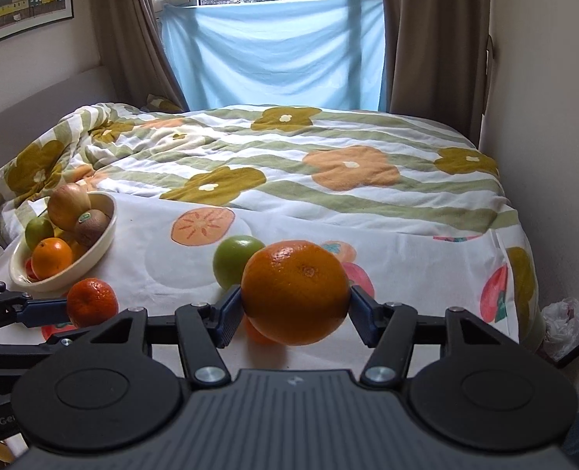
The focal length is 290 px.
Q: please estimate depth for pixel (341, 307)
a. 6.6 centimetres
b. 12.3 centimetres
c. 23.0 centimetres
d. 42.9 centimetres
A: b. 12.3 centimetres
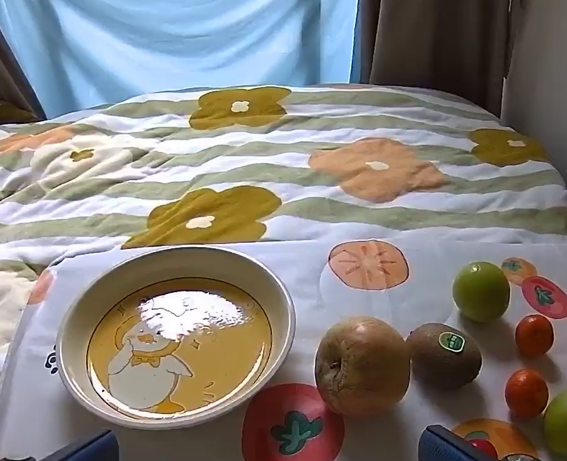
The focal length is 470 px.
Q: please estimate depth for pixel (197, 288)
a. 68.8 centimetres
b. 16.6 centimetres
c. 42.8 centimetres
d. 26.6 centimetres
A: c. 42.8 centimetres
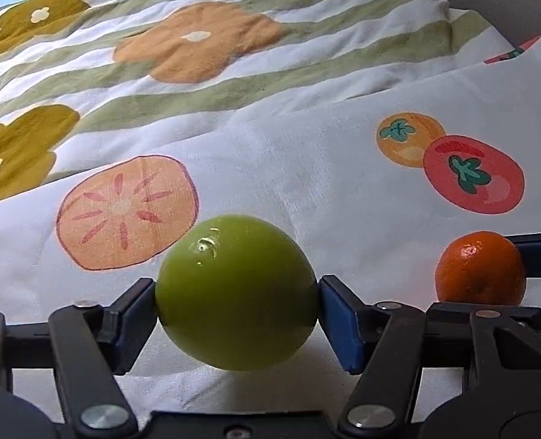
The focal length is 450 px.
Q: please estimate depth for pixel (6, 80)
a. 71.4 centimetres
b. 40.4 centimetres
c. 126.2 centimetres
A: a. 71.4 centimetres
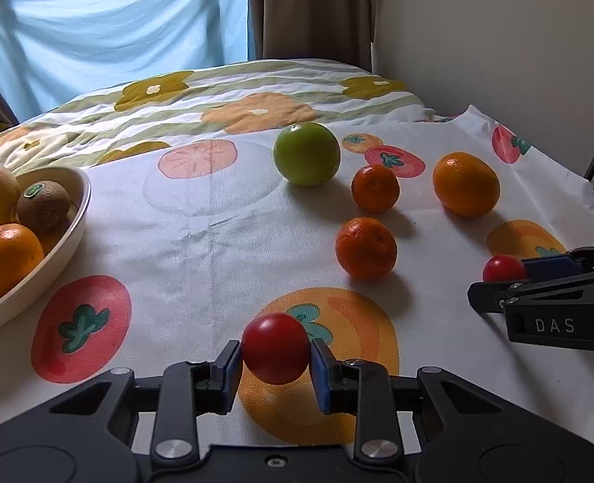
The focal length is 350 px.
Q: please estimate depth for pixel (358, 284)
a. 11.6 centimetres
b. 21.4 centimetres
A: b. 21.4 centimetres
